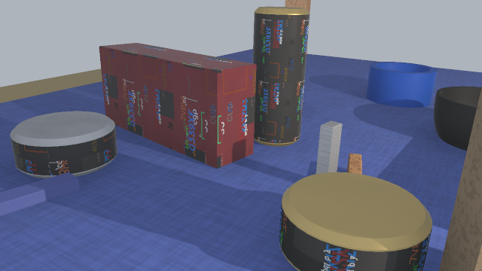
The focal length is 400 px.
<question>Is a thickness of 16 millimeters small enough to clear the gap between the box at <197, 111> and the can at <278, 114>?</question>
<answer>Yes</answer>
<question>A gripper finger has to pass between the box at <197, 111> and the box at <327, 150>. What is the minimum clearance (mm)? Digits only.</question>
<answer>80</answer>
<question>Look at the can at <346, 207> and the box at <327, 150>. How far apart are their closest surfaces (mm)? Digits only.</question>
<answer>33</answer>
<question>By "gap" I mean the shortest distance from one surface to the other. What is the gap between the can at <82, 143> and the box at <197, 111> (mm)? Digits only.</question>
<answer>39</answer>
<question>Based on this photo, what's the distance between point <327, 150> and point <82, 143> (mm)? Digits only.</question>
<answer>195</answer>
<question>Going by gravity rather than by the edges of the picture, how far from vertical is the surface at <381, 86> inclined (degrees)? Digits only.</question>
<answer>0</answer>
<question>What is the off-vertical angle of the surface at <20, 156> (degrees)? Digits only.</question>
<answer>0</answer>
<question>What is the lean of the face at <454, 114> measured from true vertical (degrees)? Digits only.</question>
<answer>3</answer>
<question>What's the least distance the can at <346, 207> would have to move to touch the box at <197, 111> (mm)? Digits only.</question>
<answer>101</answer>
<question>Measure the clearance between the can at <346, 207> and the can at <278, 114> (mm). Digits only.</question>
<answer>128</answer>
